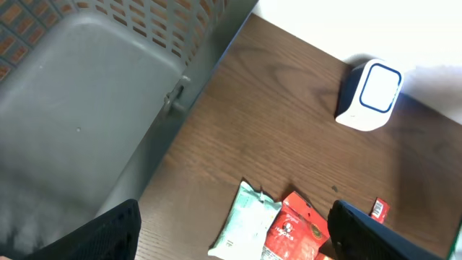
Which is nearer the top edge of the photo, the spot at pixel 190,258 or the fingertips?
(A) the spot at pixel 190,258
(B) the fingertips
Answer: B
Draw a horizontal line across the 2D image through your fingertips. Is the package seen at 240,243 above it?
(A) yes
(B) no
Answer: B
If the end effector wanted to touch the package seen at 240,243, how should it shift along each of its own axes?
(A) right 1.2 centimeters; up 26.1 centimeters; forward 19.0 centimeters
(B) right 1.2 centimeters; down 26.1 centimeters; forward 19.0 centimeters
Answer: B
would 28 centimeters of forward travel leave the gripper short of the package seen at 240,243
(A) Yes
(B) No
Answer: B
